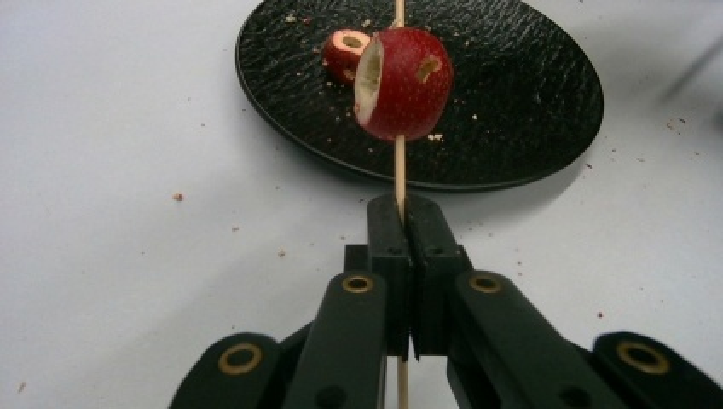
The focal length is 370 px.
What's the camera's distance to the point at column 531, row 264? Answer: About 0.164 metres.
between the point at column 435, row 324 and the point at column 698, row 258 which is further from camera Answer: My answer is the point at column 698, row 258.
What distance is the point at column 404, row 283 from the camera at? Answer: Around 0.076 metres.
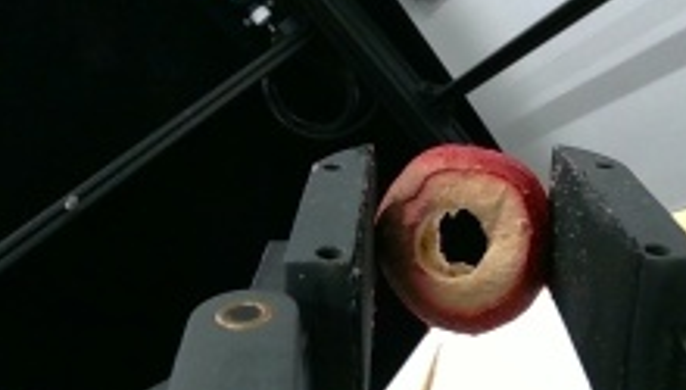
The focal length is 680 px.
What's the camera's distance to the point at column 201, row 251? Answer: About 1.392 metres.
between the point at column 559, row 79 and the point at column 154, row 126 which is further from camera Answer: My answer is the point at column 559, row 79.
What distance is the point at column 662, row 4 from the camera at? Answer: Around 1.407 metres.
